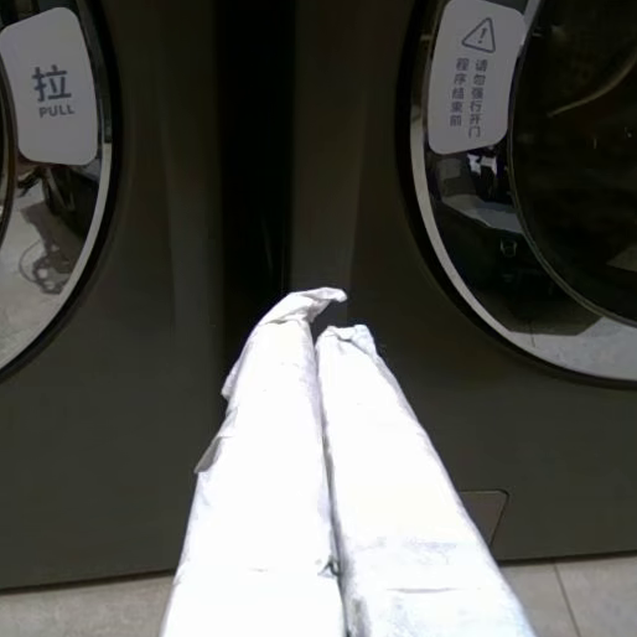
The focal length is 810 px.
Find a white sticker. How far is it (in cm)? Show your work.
Position in the image: (47, 74)
Opposite edges: (36, 16), (65, 164)
Size in pixels = sqrt((65 - 36)^2 + (164 - 16)^2) = 151 px
Real size: about 9.7 cm
Distance = focal length * real size / size in pixels = 810 * 9.7 / 151 = 52.0 cm
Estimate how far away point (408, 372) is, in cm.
70.7
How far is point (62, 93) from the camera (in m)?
0.529
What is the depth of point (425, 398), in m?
0.730
